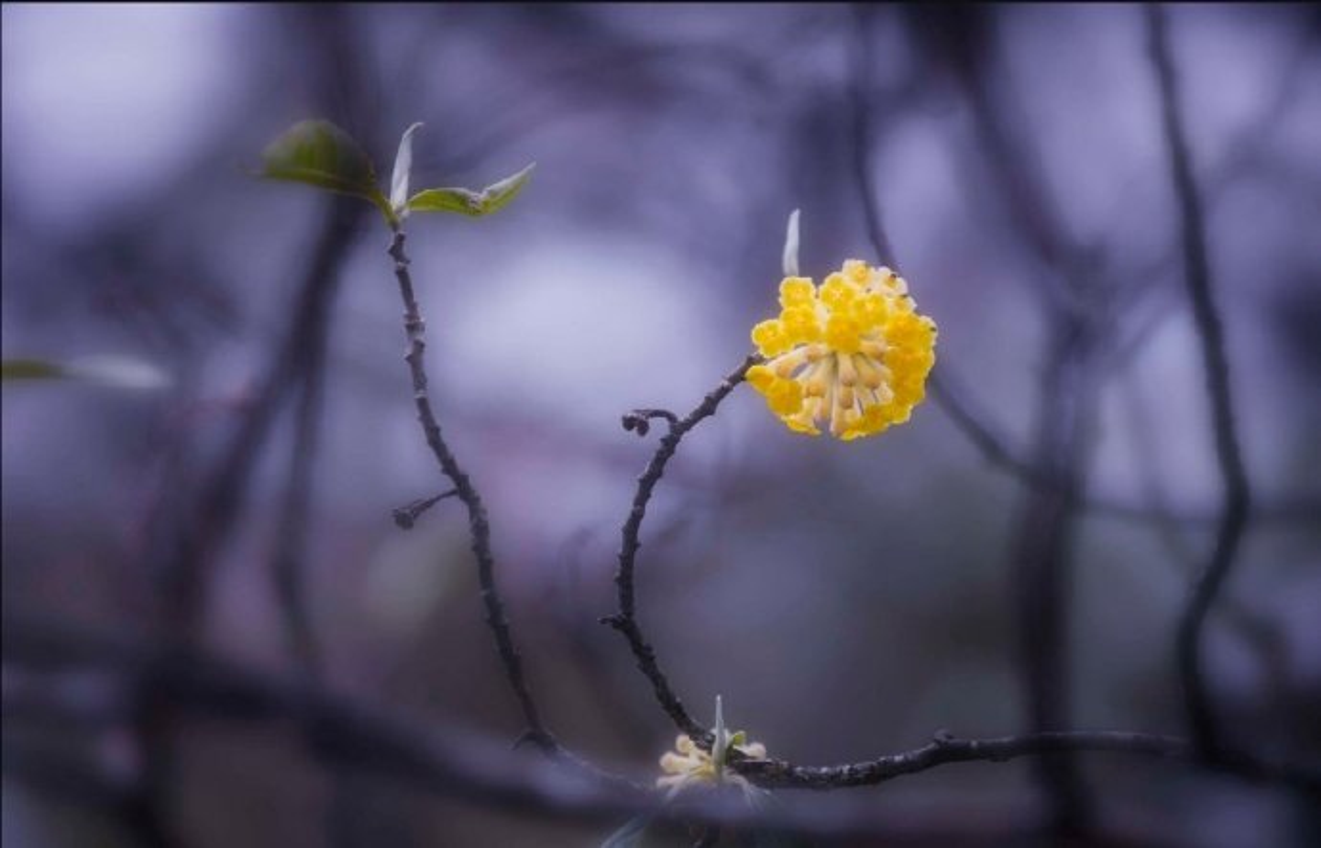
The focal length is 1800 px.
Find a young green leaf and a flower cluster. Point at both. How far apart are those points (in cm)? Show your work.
Young green leaf: pixel (322, 161), depth ≈ 43.4 cm
Flower cluster: pixel (845, 353), depth ≈ 45.4 cm
Gap in the image plane ≈ 13.6 cm
Depth gap = 45.4 − 43.4 = 2.0 cm
Total distance = √(gap in the image plane² + depth gap²) = √(13.6² + 2.0²) = 13.7 cm
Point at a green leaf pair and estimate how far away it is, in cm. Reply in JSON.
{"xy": [360, 180], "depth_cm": 44.0}
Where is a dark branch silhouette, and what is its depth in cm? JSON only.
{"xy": [470, 500], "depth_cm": 42.4}
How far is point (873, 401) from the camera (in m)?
0.47
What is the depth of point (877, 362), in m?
0.46
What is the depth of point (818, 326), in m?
0.45
